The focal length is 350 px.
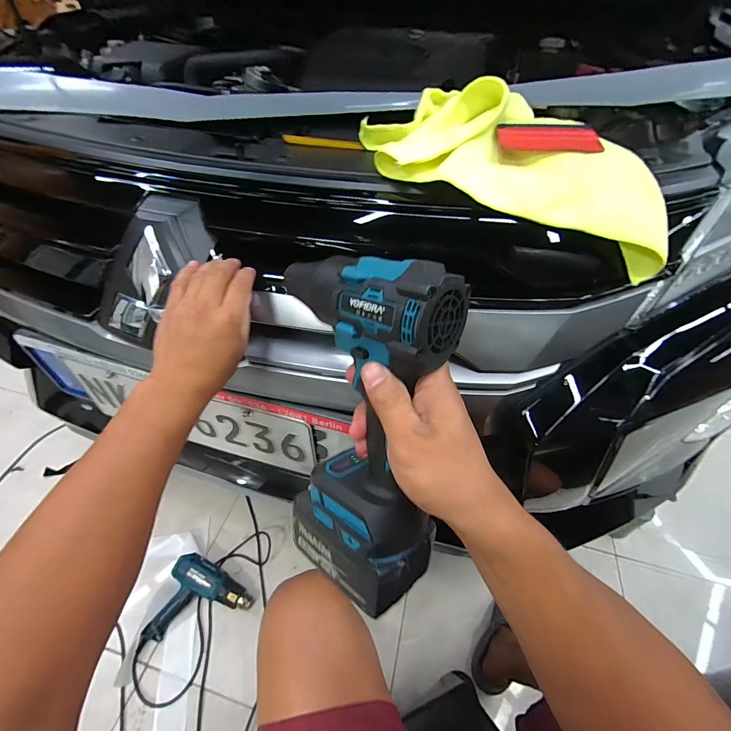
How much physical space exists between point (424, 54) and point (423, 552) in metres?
0.929

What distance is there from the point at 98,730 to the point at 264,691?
0.715 m

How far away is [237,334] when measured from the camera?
0.336 metres

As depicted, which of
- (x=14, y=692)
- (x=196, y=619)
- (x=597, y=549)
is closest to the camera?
(x=14, y=692)

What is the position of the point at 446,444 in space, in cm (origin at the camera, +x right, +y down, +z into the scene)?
(4.8, 4.7, 20.9)

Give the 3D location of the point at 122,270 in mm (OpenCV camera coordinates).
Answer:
(-270, -106, 389)

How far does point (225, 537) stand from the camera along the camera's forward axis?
1063 mm

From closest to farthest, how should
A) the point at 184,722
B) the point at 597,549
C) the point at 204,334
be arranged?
1. the point at 204,334
2. the point at 184,722
3. the point at 597,549

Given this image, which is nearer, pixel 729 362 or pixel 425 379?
pixel 425 379

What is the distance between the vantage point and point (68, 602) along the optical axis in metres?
0.225

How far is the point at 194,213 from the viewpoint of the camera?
1.243 ft

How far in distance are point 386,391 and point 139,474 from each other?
207 mm

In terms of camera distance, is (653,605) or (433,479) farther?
(653,605)

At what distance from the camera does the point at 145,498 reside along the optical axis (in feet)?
0.911

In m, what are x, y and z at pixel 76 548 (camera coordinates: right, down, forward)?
(-0.194, 0.123, 0.235)

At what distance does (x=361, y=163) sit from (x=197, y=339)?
273mm

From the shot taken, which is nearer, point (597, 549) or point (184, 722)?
point (184, 722)

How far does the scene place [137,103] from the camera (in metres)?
0.607

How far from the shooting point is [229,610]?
0.951 metres

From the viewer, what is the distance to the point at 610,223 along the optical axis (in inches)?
13.03

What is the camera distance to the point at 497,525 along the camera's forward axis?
20.8 centimetres

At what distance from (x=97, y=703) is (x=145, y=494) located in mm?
955

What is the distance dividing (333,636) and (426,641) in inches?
24.79
